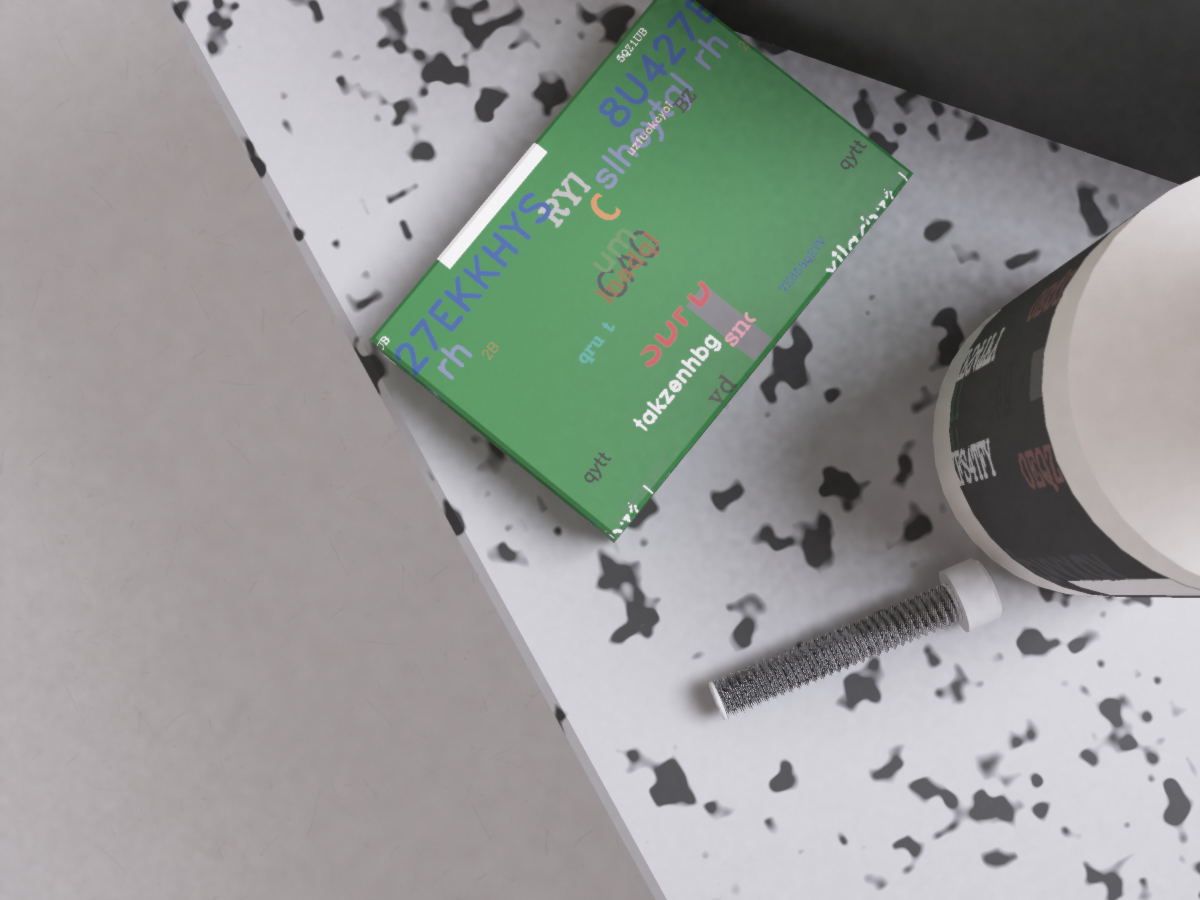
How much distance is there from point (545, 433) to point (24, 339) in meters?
0.86

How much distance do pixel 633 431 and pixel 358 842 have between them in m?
0.81

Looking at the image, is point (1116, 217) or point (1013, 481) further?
point (1116, 217)

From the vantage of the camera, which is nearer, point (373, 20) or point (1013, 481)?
point (1013, 481)

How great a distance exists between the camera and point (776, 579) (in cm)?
31.0

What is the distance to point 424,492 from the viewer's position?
1056 mm

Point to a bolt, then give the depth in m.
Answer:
(868, 637), 0.300 m

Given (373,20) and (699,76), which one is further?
(373,20)

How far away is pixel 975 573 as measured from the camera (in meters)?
0.30

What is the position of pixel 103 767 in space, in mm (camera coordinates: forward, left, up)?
(1041, 318, -203)

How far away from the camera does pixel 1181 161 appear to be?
1.000ft

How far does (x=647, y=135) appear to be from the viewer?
295 mm

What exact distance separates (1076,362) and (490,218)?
11.5 centimetres

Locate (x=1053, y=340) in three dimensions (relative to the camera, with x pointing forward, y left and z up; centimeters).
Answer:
(23.2, -6.5, 1.6)

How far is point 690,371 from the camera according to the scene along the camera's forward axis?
29.1 cm

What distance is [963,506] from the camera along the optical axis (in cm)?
30.1

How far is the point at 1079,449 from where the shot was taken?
8.78 inches

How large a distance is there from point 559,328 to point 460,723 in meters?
0.78
